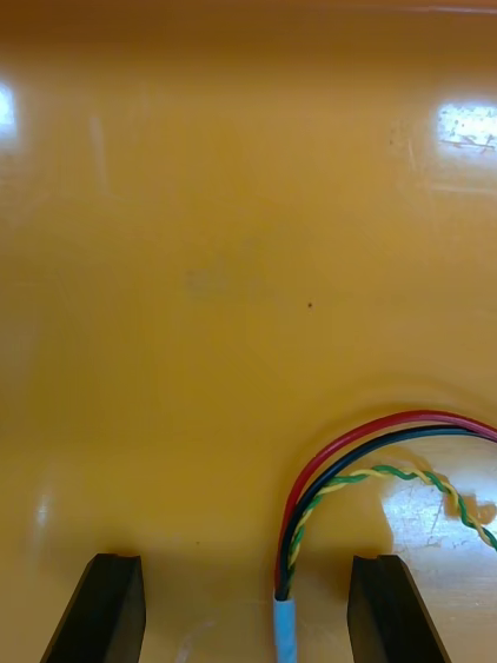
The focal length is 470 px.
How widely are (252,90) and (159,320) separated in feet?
0.14

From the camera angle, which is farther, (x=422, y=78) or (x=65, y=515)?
(x=65, y=515)

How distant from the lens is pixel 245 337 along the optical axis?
89 mm

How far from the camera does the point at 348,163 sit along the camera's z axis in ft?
0.27

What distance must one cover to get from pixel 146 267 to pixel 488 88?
6.7 cm

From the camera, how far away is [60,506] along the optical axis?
9.9cm

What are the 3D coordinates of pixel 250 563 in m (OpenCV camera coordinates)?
(0.000, 0.053, 0.104)

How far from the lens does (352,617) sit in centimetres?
9.8

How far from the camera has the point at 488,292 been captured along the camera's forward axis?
8.8 centimetres

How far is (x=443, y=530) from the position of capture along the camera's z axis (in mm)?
102

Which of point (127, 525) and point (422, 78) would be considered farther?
point (127, 525)

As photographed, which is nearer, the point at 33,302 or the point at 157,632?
the point at 33,302

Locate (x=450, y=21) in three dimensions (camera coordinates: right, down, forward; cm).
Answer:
(3.3, -5.0, 7.6)

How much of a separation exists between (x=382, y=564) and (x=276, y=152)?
8.7cm

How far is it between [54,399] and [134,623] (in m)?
0.05

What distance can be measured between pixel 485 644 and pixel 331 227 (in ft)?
0.36

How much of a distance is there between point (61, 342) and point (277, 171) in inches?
2.01

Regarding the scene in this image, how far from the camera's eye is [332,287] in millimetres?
88

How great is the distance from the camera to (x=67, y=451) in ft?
0.31

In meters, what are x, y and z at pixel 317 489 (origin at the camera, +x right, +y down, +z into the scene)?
(0.015, 0.034, 0.099)

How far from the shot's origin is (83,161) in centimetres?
8.1
